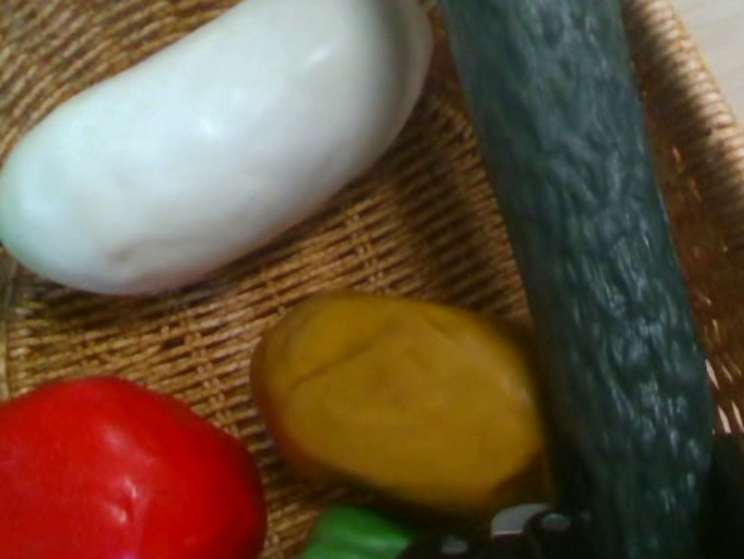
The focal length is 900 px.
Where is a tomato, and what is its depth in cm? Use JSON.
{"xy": [111, 513], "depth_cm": 21.2}
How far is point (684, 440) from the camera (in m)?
0.162
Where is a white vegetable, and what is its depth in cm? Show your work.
Pixel: (208, 130)
Edges: (15, 258), (429, 22)
Apparent size = √((429 - 15)² + (258 - 22)²) = 477 px
Physical size ≈ 12.7 cm
Depth = focal length × physical size / apparent size = 900 × 12.7 / 477 = 24.0 cm
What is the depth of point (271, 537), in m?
0.269
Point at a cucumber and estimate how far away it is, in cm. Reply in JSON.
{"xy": [596, 281], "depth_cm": 15.9}
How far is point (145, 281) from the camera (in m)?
0.247
